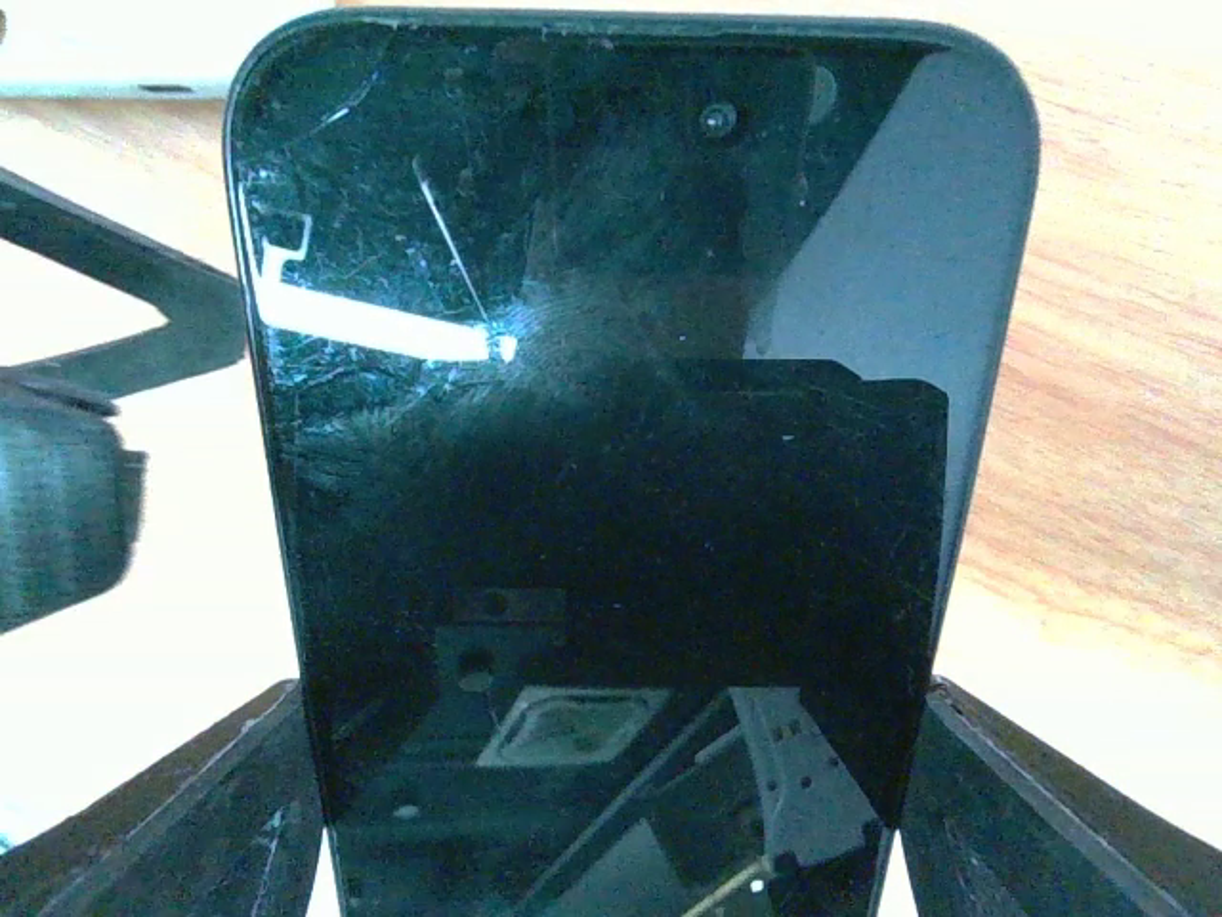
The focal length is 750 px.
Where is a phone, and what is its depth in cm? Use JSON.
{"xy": [631, 300], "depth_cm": 7.0}
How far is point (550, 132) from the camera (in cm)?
6.3
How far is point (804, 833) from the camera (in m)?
0.089
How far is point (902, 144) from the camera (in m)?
0.064
